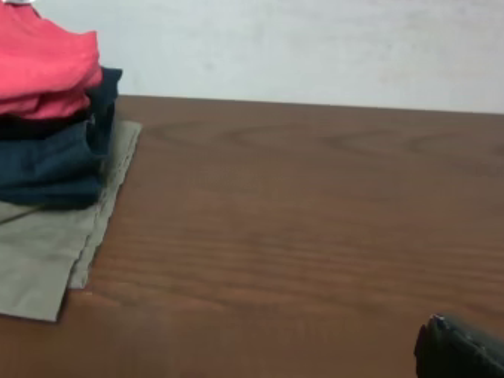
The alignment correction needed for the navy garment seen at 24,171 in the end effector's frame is 11.7 cm left and 7.7 cm down.
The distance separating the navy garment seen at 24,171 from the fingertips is 27.1 cm.
